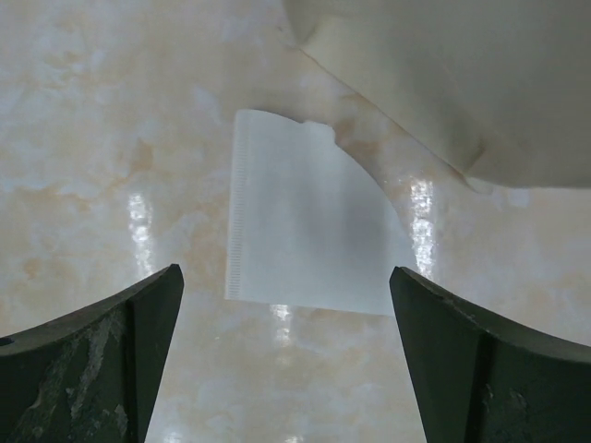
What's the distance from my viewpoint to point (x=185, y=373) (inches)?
9 in, roughly.
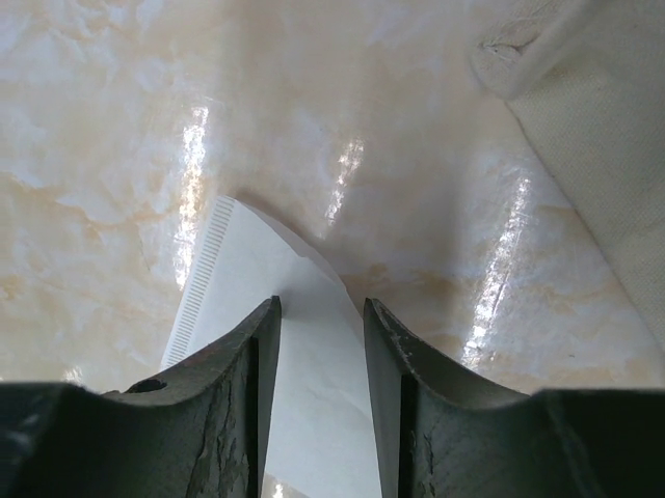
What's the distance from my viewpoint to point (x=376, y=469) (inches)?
7 in, roughly.
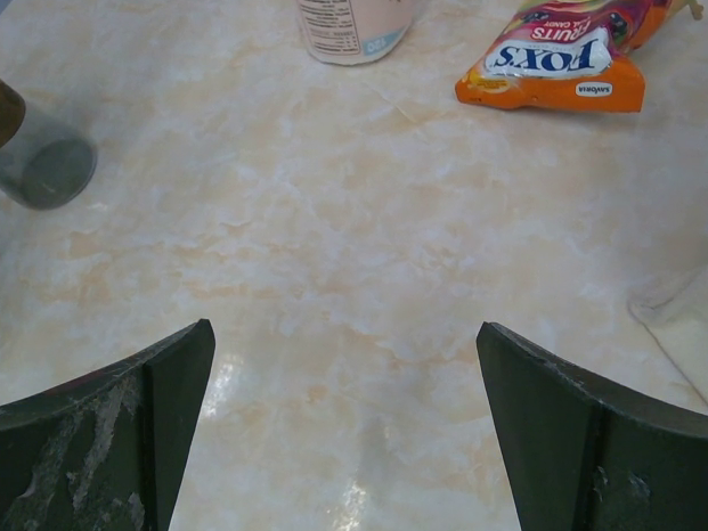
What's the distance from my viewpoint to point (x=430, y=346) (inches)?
12 in, roughly.
